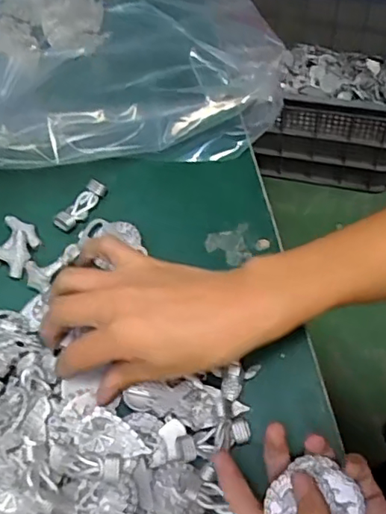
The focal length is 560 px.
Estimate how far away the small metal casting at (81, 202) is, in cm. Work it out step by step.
Edges: (103, 184), (59, 229)
True span: about 4.7 cm
Span in the image = sqrt((103 - 59)^2 + (229 - 184)^2) = 63 px
Depth = focal length * true span / span in the image = 560 * 4.7 / 63 = 41.8 cm
